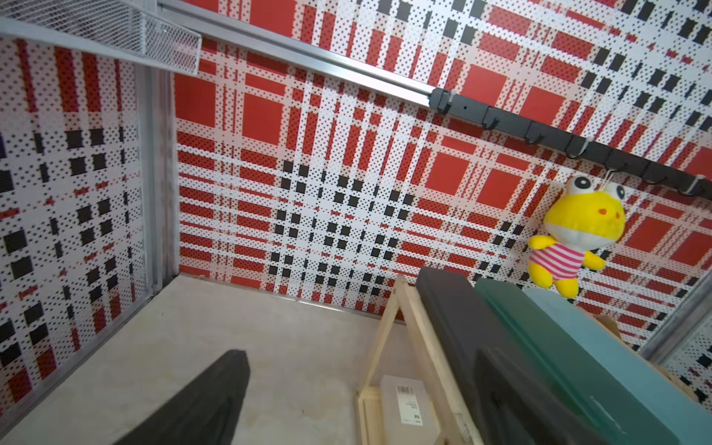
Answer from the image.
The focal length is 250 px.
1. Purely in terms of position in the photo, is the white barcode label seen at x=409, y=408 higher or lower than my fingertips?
lower
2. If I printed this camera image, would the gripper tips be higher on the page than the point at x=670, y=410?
yes
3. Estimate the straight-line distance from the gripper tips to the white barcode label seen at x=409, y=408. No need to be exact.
35 centimeters
